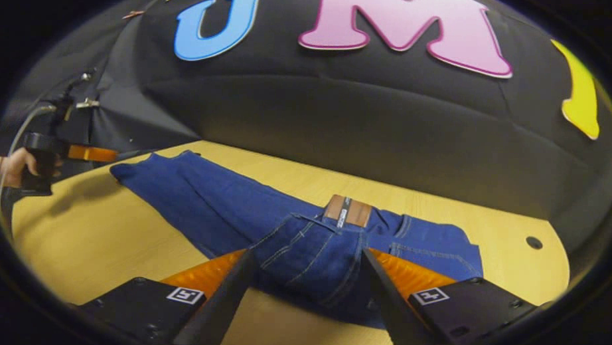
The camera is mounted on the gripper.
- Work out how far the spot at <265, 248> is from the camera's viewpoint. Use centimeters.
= 22.7
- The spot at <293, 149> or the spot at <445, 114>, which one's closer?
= spot at <445, 114>
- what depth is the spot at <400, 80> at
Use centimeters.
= 31.7
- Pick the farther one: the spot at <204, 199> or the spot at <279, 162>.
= spot at <279, 162>
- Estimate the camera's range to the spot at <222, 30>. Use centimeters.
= 37.5
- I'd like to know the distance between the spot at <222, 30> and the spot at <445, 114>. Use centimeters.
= 53.8
